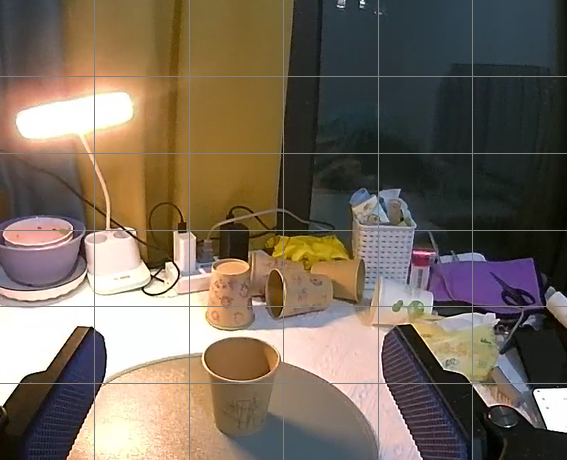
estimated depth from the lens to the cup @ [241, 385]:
0.351 meters
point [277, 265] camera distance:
0.657 meters
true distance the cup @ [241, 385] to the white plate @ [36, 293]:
0.386 meters
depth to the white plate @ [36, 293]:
0.549 meters
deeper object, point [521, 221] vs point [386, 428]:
point [521, 221]
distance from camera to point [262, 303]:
0.652 meters
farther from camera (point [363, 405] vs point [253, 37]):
point [253, 37]
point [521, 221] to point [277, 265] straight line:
0.809 meters
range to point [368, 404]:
0.441 meters
